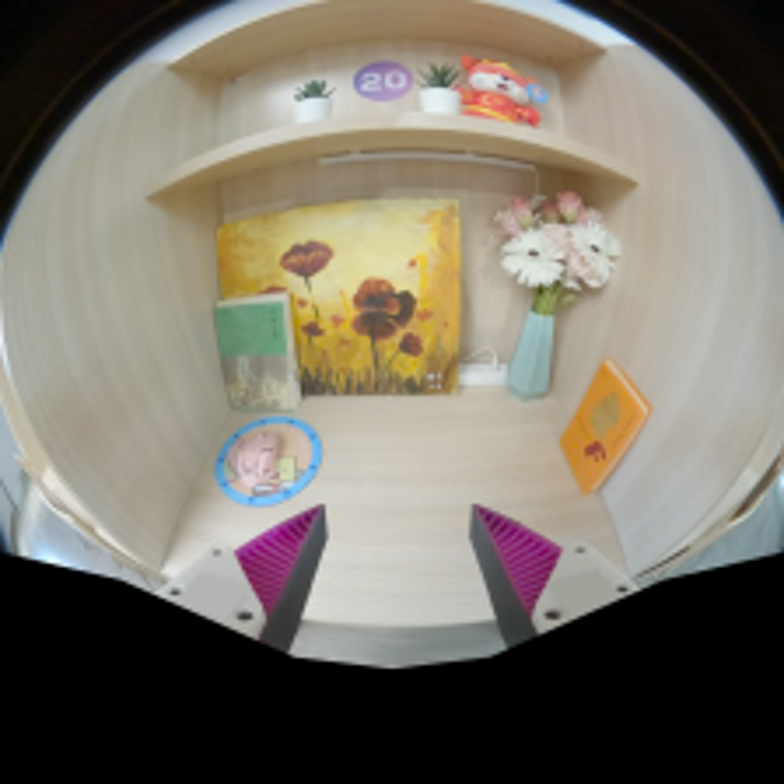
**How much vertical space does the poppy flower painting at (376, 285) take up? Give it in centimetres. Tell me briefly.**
The poppy flower painting at (376, 285) rises 37.9 cm from the table.

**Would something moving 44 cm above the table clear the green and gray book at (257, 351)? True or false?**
True.

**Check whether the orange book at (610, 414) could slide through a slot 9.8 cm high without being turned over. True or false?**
False.

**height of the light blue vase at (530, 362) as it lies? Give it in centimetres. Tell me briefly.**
The light blue vase at (530, 362) stands 18.9 cm high.

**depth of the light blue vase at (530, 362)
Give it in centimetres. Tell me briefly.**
The depth of the light blue vase at (530, 362) is 55.4 cm.

